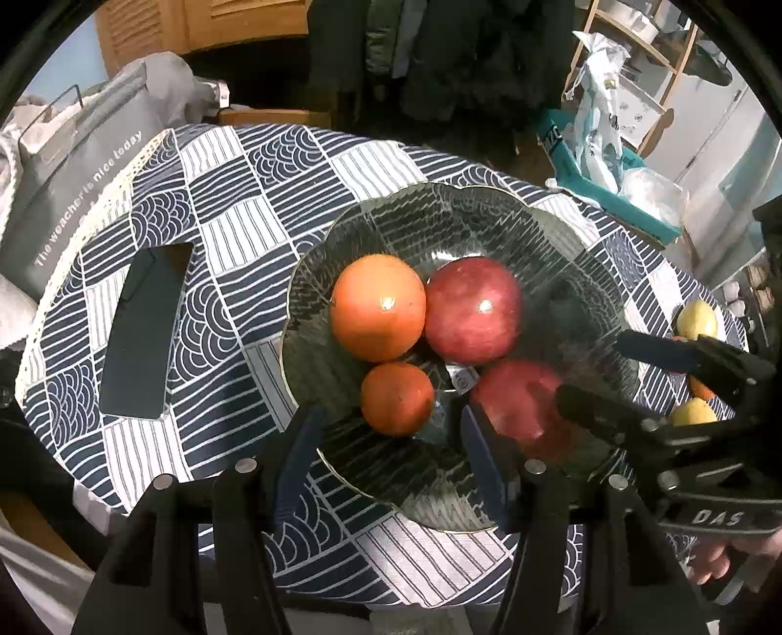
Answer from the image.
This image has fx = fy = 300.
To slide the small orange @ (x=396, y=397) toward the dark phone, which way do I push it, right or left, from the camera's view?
left
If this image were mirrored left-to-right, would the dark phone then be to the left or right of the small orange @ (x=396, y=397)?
right
